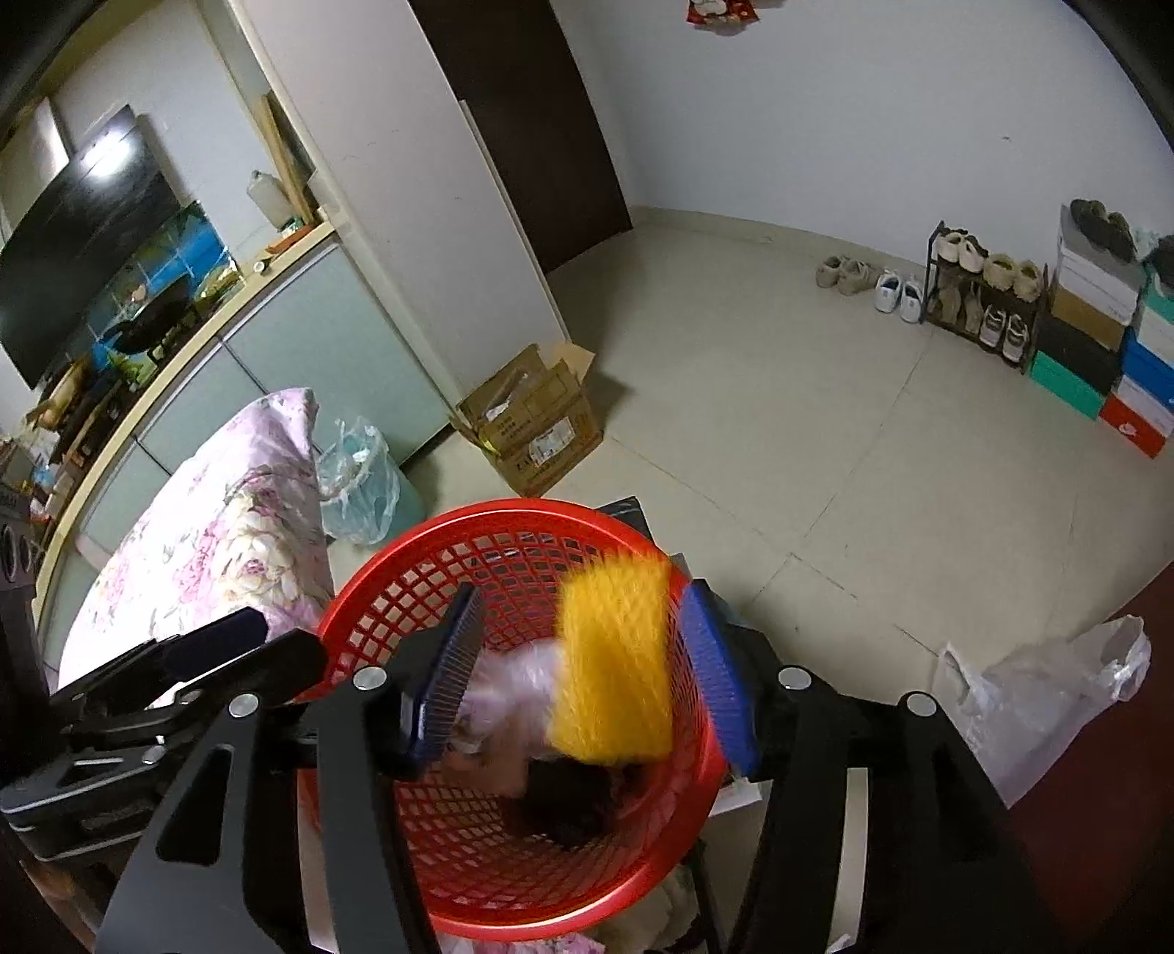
So the gripper opens to 0.15 m. Is the cardboard box at (532, 419) too wide for it? (yes/no)
Answer:
Yes.
To end up at the shoe rack at (943, 273), should the plastic bag at (368, 501) be nudged left or right?
Answer:
right
Which horizontal direction does the shoe rack at (943, 273) take toward the cardboard box at (532, 419) in this image, right or left?
Answer:
left
